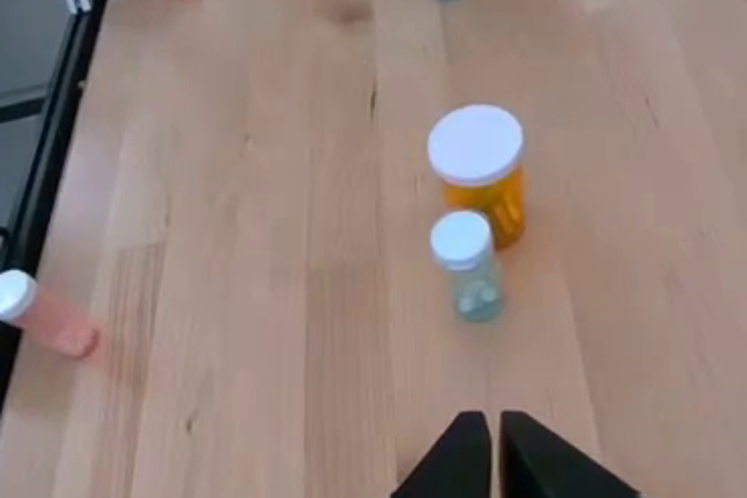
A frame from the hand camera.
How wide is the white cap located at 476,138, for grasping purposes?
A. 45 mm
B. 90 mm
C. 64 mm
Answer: A.
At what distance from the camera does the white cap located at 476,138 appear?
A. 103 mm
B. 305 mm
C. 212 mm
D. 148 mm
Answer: B.
